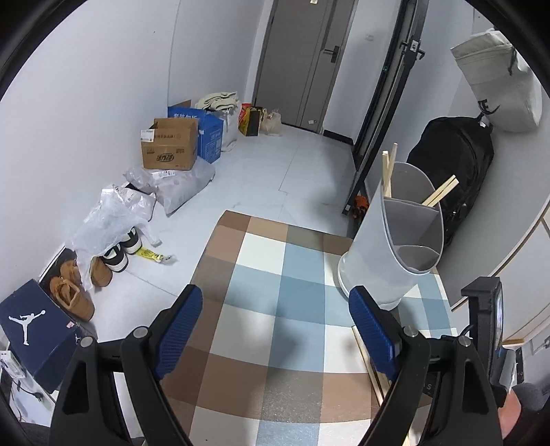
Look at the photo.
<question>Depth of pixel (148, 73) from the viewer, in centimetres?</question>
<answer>Its depth is about 66.2 cm.</answer>
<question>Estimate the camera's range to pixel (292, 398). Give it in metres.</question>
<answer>Approximately 0.172 m.</answer>
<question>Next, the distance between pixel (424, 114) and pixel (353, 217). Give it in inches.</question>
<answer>Around 26.6 in, point to point.</answer>
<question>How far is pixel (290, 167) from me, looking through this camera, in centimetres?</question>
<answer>Roughly 144.4 cm.</answer>
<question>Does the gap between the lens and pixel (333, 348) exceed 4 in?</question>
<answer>yes</answer>
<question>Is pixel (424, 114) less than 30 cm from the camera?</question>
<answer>no</answer>
